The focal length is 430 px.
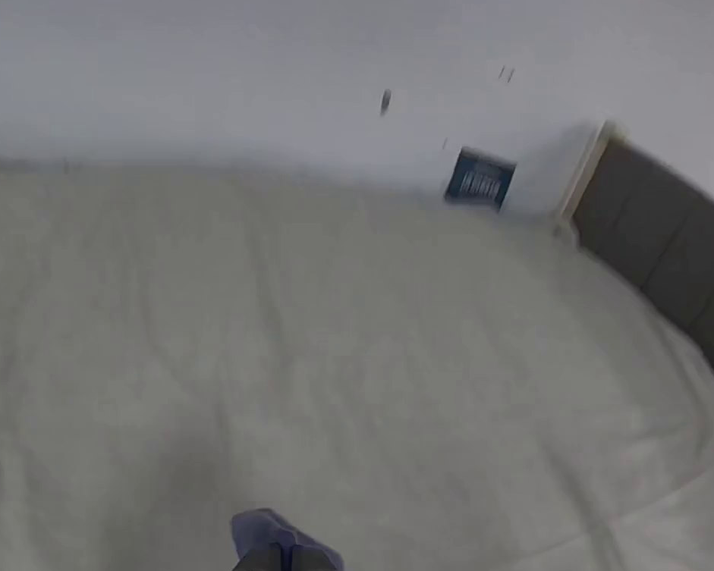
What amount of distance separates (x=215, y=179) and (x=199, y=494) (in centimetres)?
60.4

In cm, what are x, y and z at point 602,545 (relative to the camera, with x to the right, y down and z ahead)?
(25.7, 24.2, 33.5)

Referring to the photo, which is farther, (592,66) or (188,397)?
(592,66)

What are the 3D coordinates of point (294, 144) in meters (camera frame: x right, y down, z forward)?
(-0.131, -0.317, 0.930)

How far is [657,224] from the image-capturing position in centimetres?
83.8

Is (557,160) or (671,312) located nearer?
(671,312)

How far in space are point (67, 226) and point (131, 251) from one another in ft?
0.397

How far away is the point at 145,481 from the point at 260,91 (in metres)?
0.805

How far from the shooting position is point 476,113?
3.256 feet

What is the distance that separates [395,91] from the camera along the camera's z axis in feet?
3.019

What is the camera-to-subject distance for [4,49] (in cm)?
61.2

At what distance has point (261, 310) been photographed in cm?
46.4

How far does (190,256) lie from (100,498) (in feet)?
1.100

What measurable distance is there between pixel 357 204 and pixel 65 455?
2.166 ft

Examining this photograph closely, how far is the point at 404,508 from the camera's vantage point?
1.030 feet

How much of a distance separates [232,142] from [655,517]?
979 mm

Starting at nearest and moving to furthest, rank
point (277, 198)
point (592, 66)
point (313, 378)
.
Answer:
point (313, 378), point (277, 198), point (592, 66)

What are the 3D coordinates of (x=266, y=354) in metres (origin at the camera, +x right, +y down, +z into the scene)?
(-0.087, 0.066, 0.407)

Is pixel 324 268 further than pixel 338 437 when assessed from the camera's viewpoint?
Yes

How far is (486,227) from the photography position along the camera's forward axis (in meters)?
0.928

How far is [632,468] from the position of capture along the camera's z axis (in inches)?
17.03

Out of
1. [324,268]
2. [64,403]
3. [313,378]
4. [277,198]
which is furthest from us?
[277,198]

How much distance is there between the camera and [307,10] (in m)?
0.775
